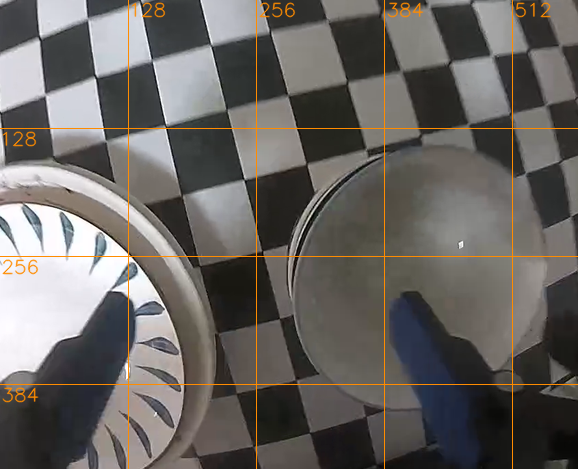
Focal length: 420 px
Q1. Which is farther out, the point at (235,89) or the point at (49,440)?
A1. The point at (235,89) sits farther back.

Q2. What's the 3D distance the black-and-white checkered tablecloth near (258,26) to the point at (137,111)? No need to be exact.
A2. Around 0.10 m, point to point.

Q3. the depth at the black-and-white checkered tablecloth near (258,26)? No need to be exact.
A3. Looks like 0.25 m.

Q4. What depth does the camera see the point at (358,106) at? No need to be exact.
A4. The depth is 0.26 m.

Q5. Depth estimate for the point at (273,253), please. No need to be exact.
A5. Roughly 0.26 m from the viewpoint.

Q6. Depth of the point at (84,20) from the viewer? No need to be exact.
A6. It's roughly 0.23 m from the lens.

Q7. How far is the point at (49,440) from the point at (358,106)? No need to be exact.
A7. About 0.25 m.

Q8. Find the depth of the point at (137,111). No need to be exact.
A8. The point at (137,111) sits about 0.24 m away.

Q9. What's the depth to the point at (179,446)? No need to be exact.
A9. Depth: 0.22 m.

